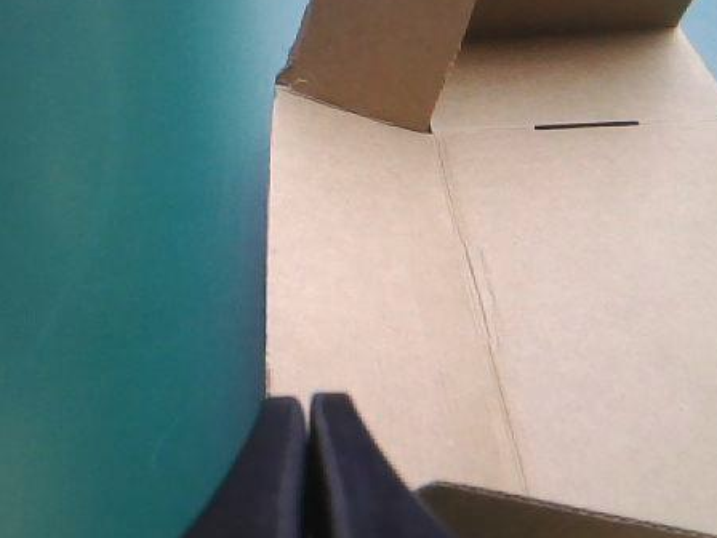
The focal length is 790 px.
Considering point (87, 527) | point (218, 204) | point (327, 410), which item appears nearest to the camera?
point (327, 410)

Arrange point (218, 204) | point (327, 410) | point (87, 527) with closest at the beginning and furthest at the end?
point (327, 410)
point (87, 527)
point (218, 204)

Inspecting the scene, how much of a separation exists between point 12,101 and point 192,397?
0.902ft

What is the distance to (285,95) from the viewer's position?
454mm

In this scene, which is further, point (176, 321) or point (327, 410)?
point (176, 321)

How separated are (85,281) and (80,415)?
0.262 feet

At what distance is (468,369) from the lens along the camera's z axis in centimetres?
33.8

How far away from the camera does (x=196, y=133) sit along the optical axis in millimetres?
465

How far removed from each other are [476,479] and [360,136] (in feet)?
0.739

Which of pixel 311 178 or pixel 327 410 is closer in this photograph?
pixel 327 410

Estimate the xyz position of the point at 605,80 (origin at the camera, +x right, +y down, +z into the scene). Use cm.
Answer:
(15.4, -11.8, 50.7)

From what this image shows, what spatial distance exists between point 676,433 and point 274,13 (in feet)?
1.334

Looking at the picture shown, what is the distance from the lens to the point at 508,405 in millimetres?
325

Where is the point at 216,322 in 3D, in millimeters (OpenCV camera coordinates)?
(-64, 24, 355)

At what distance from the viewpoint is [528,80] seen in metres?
0.506

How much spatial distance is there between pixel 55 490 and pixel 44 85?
307 mm

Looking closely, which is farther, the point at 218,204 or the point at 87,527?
the point at 218,204

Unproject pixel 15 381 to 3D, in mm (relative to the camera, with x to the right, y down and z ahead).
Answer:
(-145, 48, 328)

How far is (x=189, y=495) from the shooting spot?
292 mm

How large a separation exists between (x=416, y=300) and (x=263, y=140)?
15.4 cm

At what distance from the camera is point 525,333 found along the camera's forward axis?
0.353 meters

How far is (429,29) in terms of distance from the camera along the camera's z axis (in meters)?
0.427

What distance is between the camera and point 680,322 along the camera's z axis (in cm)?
36.0
